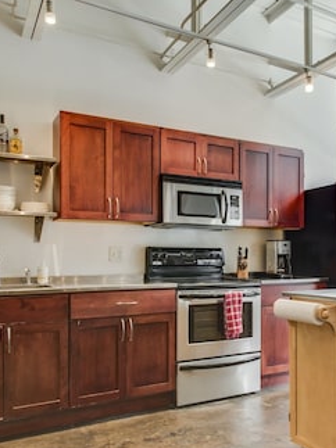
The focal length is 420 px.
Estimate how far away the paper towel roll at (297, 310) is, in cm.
213.3
